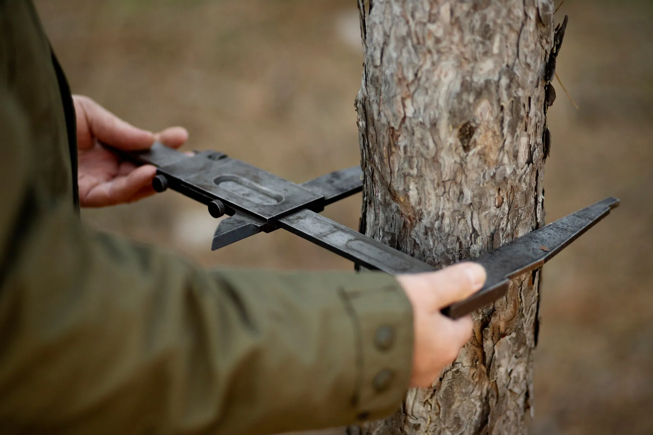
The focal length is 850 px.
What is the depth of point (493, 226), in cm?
72.5
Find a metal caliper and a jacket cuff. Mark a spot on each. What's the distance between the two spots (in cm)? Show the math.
Metal caliper: pixel (310, 198), depth ≈ 77.5 cm
Jacket cuff: pixel (380, 343), depth ≈ 57.2 cm
Gap across the image ≈ 11.4 cm
Depth gap = 77.5 − 57.2 = 20.3 cm
Distance = √(gap across the image² + depth gap²) = √(11.4² + 20.3²) = 23.3 cm
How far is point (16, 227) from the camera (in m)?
0.526
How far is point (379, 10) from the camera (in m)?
0.680
